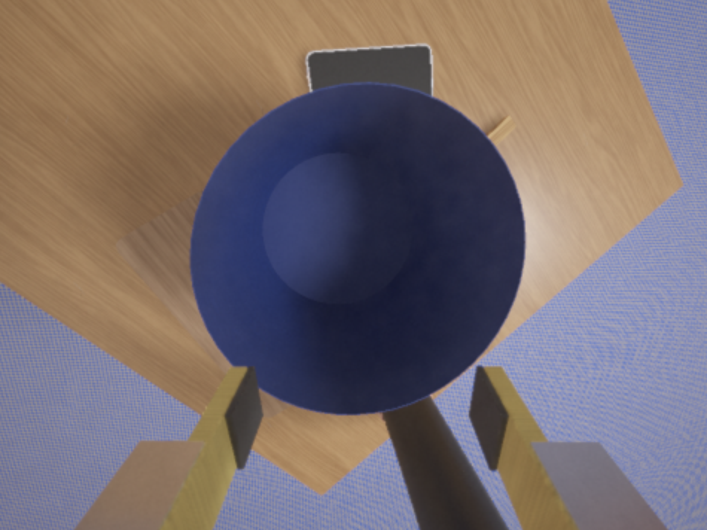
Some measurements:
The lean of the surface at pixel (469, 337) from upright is 1°.
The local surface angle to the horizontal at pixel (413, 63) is 0°.
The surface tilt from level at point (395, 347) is 84°.
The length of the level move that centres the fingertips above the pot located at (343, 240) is 1.2 in.
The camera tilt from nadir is 17°.
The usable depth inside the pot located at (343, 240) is 7.3 in.
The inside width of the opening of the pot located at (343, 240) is 9.7 in.
